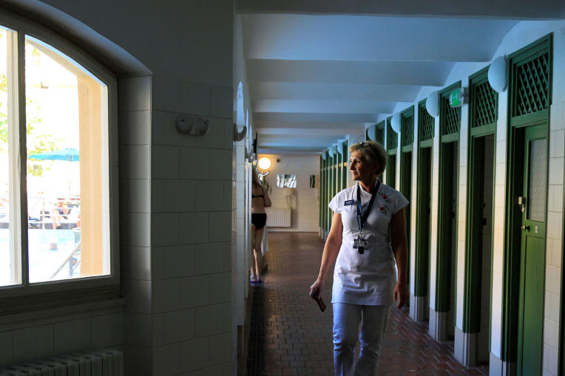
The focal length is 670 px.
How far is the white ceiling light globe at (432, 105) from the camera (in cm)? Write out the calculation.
Endpoints: (434, 91), (434, 117)
True size ≈ 27.7 cm
Size in pixels = 117 - 91 = 26 px
Distance = focal length × true size / size in pixels = 670 × 27.7 / 26 = 713.8 cm
